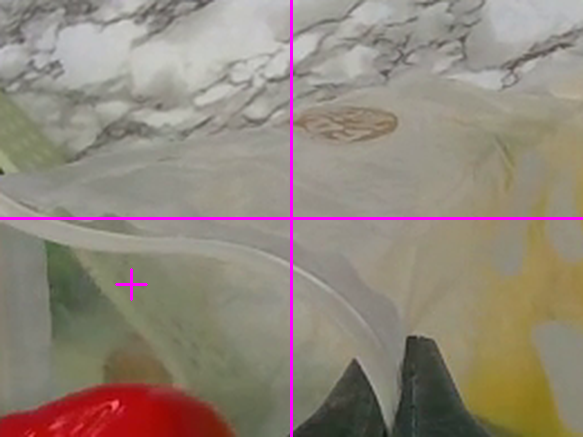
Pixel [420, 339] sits 14.4 cm from the camera.
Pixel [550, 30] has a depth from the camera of 39.5 cm.
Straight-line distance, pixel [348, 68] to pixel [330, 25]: 2.7 cm.
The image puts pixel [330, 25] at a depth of 45.6 cm.
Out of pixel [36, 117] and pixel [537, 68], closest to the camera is pixel [537, 68].
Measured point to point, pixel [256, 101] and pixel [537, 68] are 14.8 cm apart.
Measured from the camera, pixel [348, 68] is 44.4 cm away.
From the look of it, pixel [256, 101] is 46.7 cm from the camera.
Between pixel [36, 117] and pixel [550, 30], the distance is 30.3 cm.
